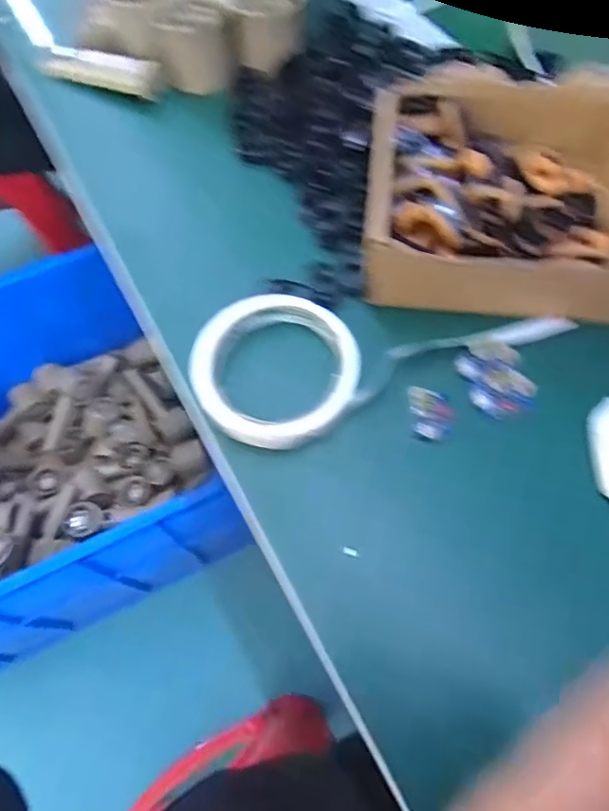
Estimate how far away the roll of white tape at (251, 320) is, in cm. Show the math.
Opposite edges: (187, 371), (361, 371)
Real size ≈ 10.1 cm
Size in the image = 361 − 187 = 174 px
Focal length ≈ 530 px
Distance from the camera = focal length × real size / size in the image = 530 × 10.1 / 174 = 30.8 cm
